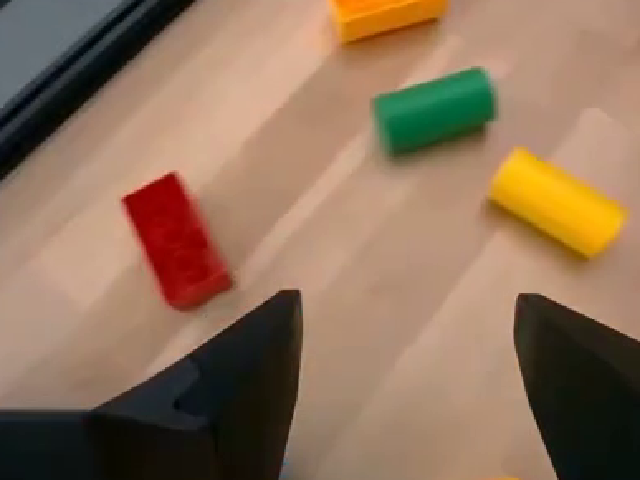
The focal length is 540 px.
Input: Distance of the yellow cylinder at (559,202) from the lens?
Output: ~24.9 cm
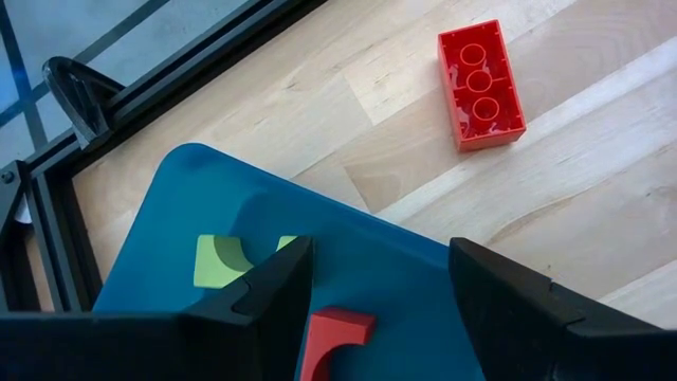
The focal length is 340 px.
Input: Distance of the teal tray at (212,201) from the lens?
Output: ~19.8 cm
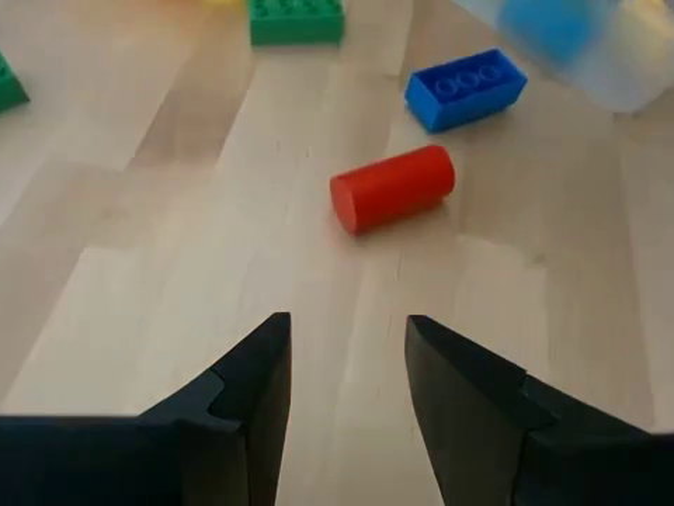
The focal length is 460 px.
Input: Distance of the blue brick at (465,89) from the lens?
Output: ~27.8 cm
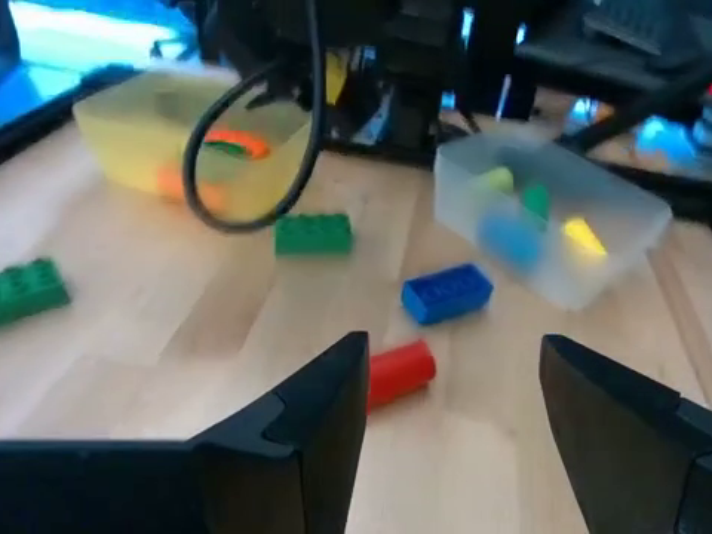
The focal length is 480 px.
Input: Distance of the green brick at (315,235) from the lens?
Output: ~40.1 cm
